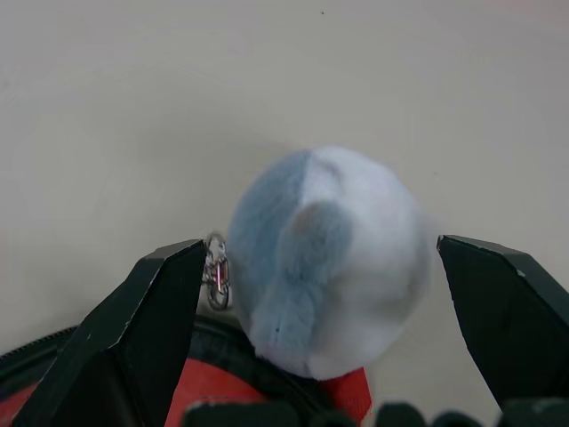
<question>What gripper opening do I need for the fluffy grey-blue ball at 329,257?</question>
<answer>Approximately 6.1 centimetres.</answer>
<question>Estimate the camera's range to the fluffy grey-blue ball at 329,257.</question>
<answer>Maybe 7.9 centimetres.</answer>
